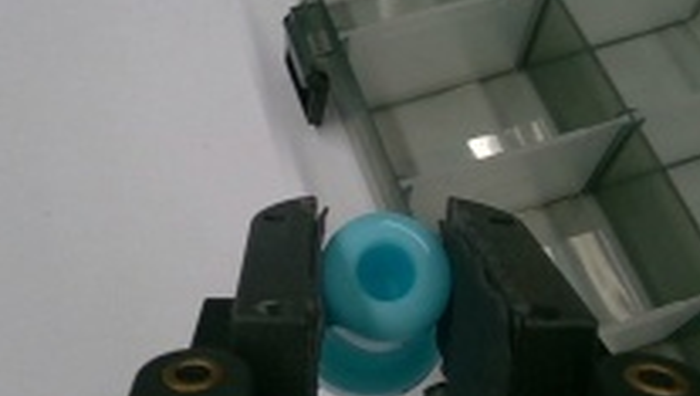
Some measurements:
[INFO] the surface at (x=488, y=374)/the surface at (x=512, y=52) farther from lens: the surface at (x=512, y=52)
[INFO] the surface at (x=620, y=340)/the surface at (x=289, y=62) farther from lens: the surface at (x=289, y=62)
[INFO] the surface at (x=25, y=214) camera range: 22.3 centimeters
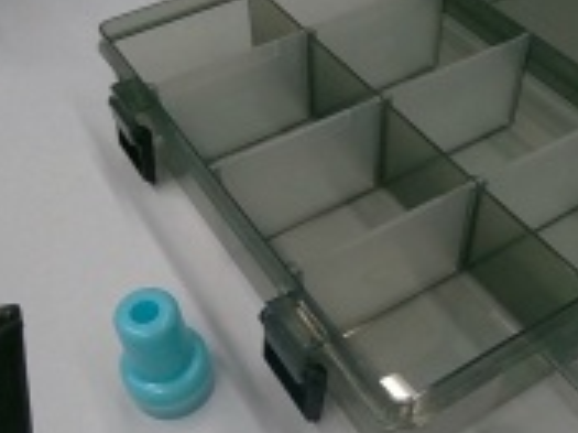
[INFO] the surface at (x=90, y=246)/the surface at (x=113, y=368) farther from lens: the surface at (x=90, y=246)
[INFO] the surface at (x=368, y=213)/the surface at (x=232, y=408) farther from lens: the surface at (x=368, y=213)
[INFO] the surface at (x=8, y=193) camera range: 28.2 centimeters
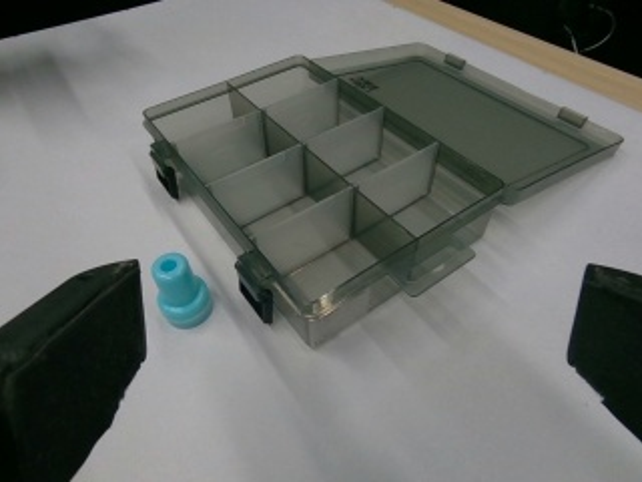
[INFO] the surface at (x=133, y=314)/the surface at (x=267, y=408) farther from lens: the surface at (x=267, y=408)
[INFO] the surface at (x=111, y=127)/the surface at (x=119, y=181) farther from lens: the surface at (x=111, y=127)
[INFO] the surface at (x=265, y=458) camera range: 18.1 centimeters
